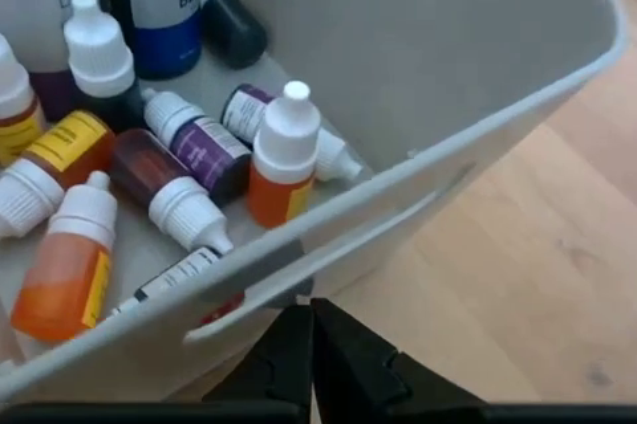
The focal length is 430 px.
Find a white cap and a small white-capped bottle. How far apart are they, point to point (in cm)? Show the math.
White cap: at (183, 212), depth ≈ 14.1 cm
Small white-capped bottle: at (16, 133), depth ≈ 14.7 cm
Gap across the image ≈ 6.6 cm
Depth gap = 14.7 - 14.1 = 0.6 cm
Distance = √(gap across the image² + depth gap²) = √(6.6² + 0.6²) = 6.6 cm
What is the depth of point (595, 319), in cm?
14.3
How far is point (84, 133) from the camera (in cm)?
14.9
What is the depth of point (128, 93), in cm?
15.6
